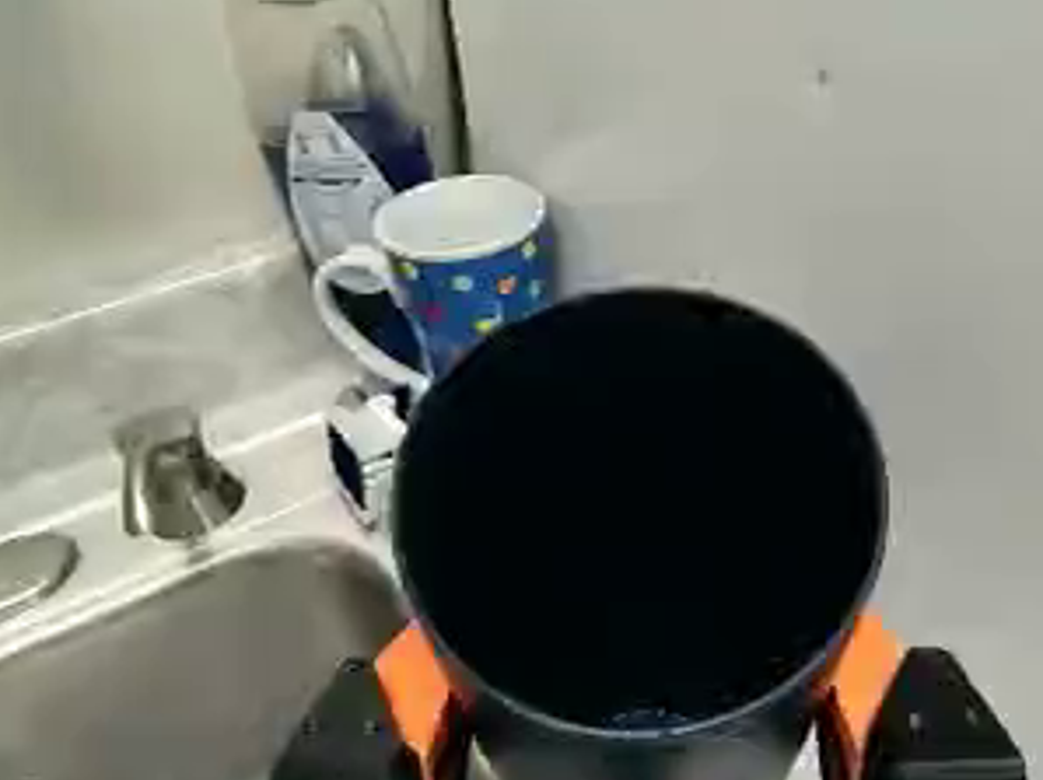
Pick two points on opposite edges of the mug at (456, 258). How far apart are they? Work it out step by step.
True span ≈ 14.0 cm
Opposite edges: (339, 340), (540, 200)
Span in the image = √((540 - 339)² + (340 - 200)²) = 245 px
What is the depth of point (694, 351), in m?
0.163
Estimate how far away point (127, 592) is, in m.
0.440
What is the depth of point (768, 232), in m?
0.301
